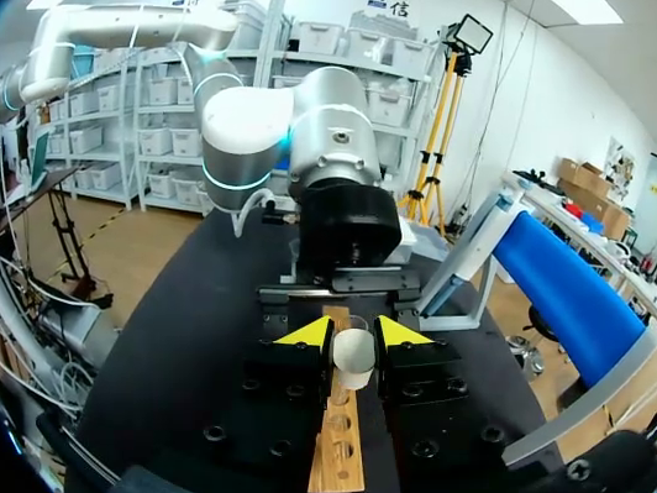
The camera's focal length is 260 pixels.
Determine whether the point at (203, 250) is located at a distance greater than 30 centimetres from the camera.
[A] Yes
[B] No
[A] Yes
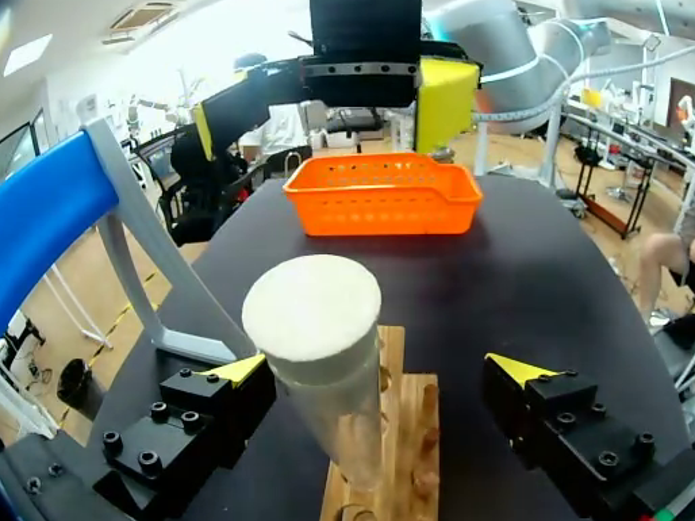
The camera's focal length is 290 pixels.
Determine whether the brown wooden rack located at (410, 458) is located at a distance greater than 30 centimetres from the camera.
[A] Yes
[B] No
[B] No
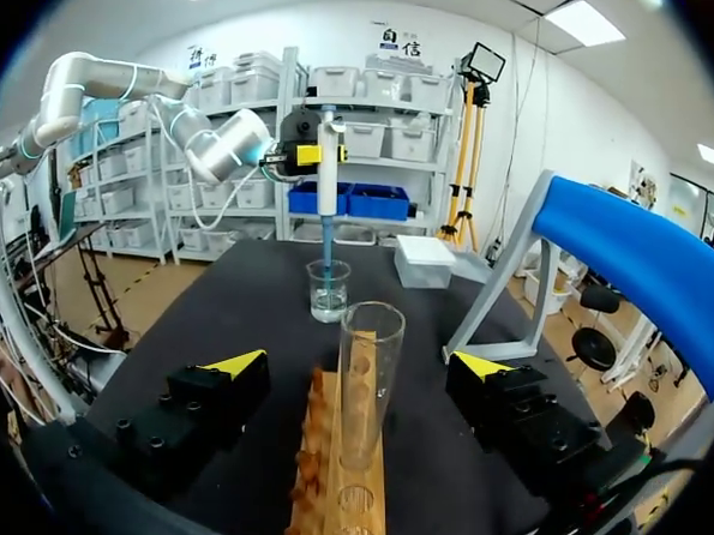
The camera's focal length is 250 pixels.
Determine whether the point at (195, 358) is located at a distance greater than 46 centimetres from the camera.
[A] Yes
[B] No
[B] No
